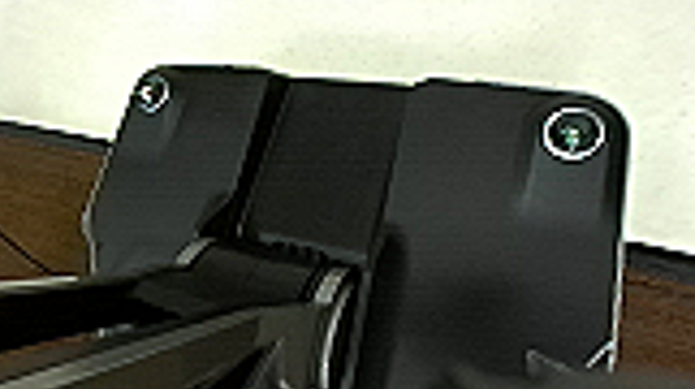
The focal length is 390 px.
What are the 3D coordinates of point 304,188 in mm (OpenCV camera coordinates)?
(-55, -8, 500)

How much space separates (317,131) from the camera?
0.525 meters

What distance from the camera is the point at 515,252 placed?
39.0 cm

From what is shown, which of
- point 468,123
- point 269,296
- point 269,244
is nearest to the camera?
point 269,296

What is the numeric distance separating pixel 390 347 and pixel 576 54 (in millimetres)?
611

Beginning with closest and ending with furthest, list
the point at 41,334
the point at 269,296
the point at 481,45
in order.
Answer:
1. the point at 41,334
2. the point at 269,296
3. the point at 481,45

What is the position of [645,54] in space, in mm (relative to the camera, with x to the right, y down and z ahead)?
(499, -236, 652)

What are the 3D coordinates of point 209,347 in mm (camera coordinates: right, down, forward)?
(-69, 77, 196)

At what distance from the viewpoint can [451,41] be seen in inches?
29.25

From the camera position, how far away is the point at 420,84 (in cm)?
45.4

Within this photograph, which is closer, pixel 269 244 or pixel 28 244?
pixel 269 244

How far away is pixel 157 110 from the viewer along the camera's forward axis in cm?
55.4

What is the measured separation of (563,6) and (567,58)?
0.100 meters

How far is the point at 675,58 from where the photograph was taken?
63.8cm

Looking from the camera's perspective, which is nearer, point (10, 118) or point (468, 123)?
point (468, 123)

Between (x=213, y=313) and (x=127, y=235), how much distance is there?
1.219 feet

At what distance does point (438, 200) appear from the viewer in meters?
0.417

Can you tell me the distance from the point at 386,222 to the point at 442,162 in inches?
3.55

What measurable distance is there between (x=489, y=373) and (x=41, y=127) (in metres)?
1.206

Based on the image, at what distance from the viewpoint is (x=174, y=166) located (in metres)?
0.526

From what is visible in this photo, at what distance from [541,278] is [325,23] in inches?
26.22

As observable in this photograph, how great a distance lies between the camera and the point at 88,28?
1.024 meters

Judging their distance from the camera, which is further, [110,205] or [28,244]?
[28,244]
